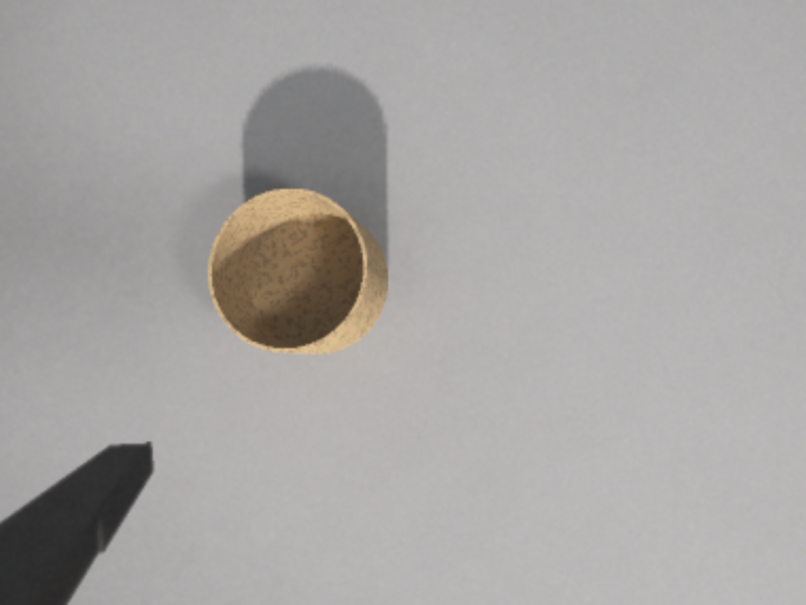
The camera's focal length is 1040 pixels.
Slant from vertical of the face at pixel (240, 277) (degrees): 3
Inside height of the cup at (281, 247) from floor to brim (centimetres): 3.1
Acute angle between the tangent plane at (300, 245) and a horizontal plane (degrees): 0
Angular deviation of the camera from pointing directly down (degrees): 12
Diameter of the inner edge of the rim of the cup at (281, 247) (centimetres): 4.5
